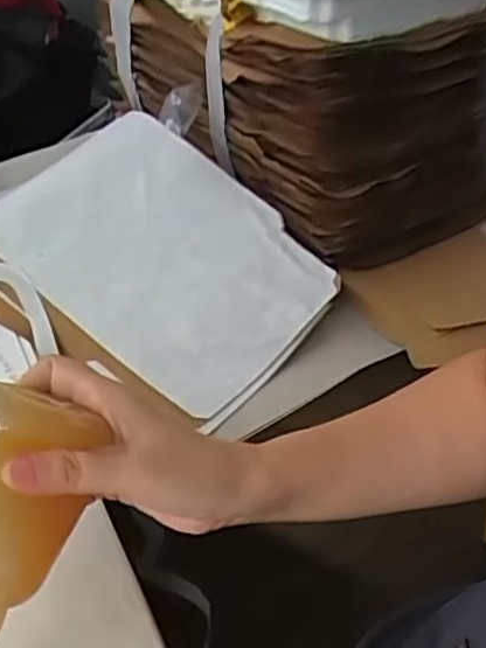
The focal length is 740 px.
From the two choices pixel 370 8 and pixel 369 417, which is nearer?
pixel 369 417

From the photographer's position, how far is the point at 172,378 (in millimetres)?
561

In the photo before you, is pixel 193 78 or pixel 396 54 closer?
pixel 396 54

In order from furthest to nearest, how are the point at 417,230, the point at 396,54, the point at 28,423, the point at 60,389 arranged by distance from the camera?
the point at 417,230 → the point at 396,54 → the point at 60,389 → the point at 28,423

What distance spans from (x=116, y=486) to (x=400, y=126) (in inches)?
15.35

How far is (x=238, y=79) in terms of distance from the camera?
609mm

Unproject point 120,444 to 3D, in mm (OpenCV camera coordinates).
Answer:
(-60, 59, 361)

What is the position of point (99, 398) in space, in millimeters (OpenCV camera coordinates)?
(-74, 39, 382)

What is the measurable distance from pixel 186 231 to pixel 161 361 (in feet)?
0.385

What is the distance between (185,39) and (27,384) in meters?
0.395

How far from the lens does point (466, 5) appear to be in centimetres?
60.4

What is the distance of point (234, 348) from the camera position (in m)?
0.572

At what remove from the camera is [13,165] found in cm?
87.7

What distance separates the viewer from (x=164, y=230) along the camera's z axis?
2.031 feet

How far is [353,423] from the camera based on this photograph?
44.4 cm

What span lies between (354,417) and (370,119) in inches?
9.98

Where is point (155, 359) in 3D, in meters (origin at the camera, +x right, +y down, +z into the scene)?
(-0.067, 0.027, 0.571)

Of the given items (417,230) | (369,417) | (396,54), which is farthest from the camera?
(417,230)

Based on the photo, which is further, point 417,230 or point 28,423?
point 417,230

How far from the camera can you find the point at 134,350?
57.5 centimetres

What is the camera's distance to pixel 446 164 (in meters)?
0.652

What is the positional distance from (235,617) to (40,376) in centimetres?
50.8

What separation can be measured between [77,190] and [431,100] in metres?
0.309
